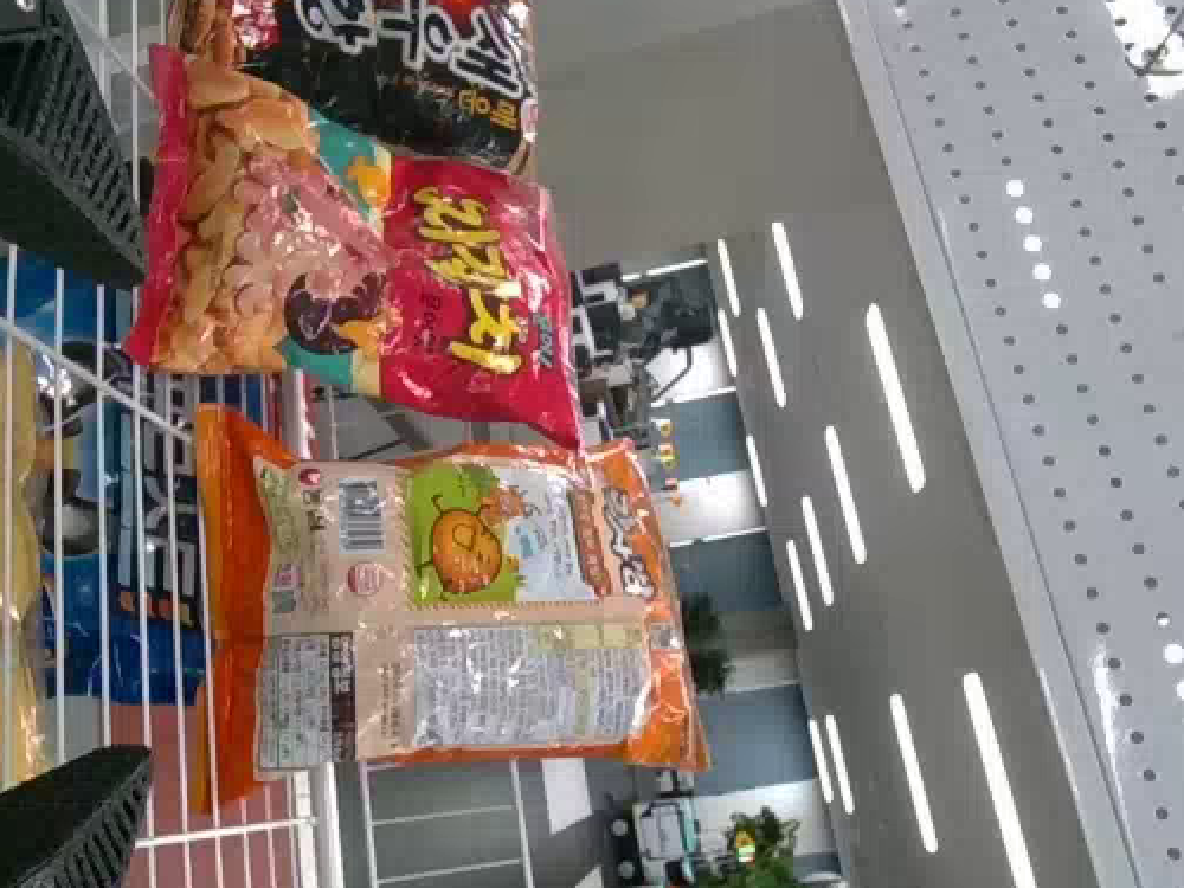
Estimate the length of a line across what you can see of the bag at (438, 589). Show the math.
True size: about 21.7 cm
Opposite edges: (211, 605), (670, 573)
Apparent size = sqrt((670 - 211)^2 + (605 - 573)^2) = 460 px
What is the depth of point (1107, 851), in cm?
38.7
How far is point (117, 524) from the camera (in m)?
0.461
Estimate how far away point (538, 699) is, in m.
0.408
